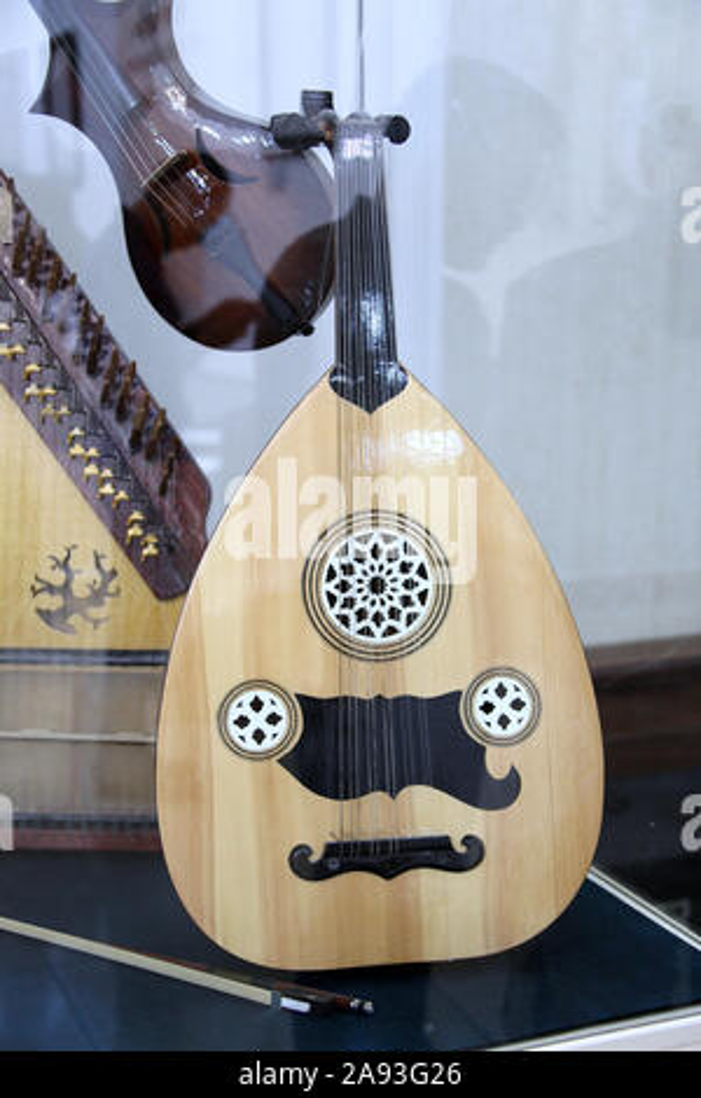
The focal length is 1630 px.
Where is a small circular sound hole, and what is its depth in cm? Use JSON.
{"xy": [501, 706], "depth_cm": 133.7}
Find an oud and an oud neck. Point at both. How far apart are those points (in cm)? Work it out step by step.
Oud: pixel (377, 671), depth ~ 132.4 cm
Oud neck: pixel (363, 269), depth ~ 134.6 cm
Offset across the image ~ 33.0 cm
Depth offset = 134.6 - 132.4 = 2.2 cm
Straight-line distance = sqrt(offset across the image**2 + depth offset**2) = sqrt(33.0**2 + 2.2**2) = 33.1 cm
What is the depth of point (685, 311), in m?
1.697
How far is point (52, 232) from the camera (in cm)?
144.3
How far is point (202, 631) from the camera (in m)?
1.289
